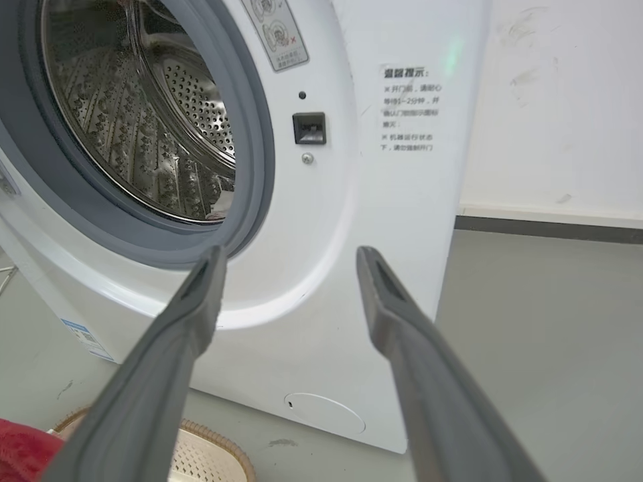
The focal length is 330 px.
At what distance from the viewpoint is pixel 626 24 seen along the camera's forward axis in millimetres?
580

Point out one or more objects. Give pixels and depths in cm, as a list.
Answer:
- white room wall (596, 100): 66.2 cm
- shiny drum (154, 134): 63.5 cm

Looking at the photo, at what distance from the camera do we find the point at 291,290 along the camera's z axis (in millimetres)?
334

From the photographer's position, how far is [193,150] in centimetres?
70.1

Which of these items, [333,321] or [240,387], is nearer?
[333,321]

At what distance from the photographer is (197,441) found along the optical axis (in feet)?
1.29

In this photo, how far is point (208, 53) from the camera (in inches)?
8.35

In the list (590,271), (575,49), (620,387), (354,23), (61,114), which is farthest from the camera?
(590,271)

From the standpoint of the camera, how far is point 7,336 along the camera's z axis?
0.72 meters

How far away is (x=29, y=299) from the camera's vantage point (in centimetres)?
81.4

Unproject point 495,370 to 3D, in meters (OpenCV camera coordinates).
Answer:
(0.300, 0.224, 0.597)

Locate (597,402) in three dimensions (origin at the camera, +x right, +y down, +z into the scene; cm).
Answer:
(43.1, 25.3, 54.0)

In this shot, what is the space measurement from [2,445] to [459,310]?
0.72 meters

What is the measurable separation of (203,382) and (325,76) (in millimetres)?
509

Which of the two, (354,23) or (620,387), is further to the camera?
(620,387)

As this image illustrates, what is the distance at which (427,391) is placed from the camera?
68mm

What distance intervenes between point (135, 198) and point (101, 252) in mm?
93

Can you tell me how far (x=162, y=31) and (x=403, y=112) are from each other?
62.3cm
